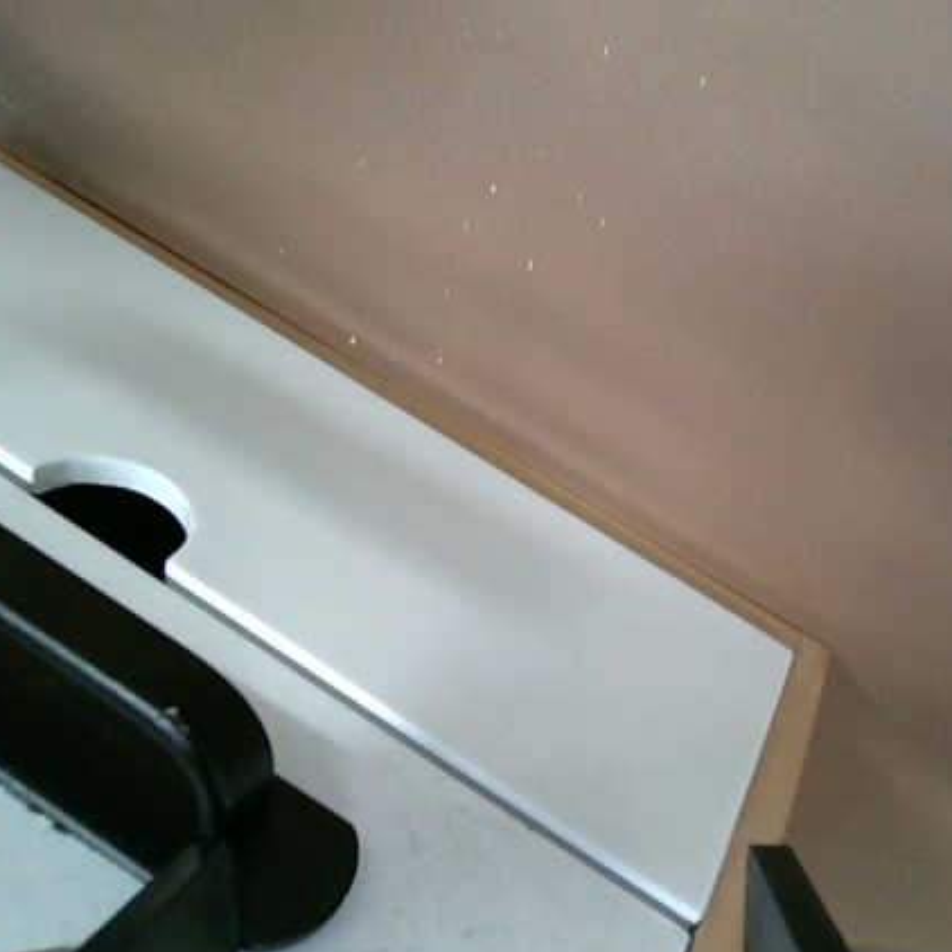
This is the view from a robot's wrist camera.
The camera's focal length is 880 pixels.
what is distance of the handle @ column 34, row 702 to the camera
[mm]
Answer: Roughly 142 millimeters.
What planar move lines the claw up with the handle @ column 34, row 702, no forward motion? [mm]
Answer: Left: 75 millimeters / up: 36 millimeters.
